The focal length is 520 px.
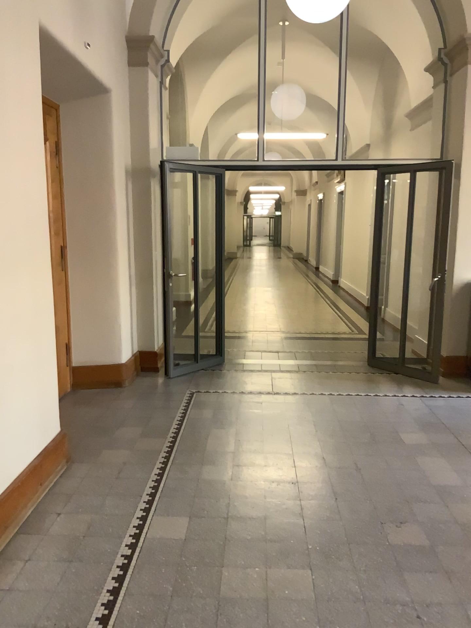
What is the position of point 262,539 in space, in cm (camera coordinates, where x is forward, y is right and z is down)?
(257, 14, 114)

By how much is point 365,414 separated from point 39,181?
296 cm

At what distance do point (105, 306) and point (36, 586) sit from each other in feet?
9.58

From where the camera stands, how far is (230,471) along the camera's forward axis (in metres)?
3.26

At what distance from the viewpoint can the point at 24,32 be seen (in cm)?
269

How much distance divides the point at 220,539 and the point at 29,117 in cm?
236

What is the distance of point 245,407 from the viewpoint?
14.3ft

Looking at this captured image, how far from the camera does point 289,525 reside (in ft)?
8.82

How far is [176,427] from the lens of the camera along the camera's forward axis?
3938 millimetres

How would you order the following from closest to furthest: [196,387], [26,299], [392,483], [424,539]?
[424,539] → [26,299] → [392,483] → [196,387]

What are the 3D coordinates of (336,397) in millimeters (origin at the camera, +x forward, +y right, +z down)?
(4602, 894, 795)

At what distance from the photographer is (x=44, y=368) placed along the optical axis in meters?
2.96

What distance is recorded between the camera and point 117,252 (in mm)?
4879

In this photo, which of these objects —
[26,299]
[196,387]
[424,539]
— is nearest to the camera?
[424,539]

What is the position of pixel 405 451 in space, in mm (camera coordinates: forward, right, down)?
(3555, 1158, 981)

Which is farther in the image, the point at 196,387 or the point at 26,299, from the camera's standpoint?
the point at 196,387

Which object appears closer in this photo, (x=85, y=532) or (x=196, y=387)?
(x=85, y=532)

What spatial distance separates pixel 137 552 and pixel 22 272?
5.04 feet

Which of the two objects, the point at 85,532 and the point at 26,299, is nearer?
the point at 85,532

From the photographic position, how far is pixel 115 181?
15.7ft

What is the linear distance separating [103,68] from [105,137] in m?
0.55

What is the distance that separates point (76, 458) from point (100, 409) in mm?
901

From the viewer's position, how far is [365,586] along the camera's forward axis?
2.24 m
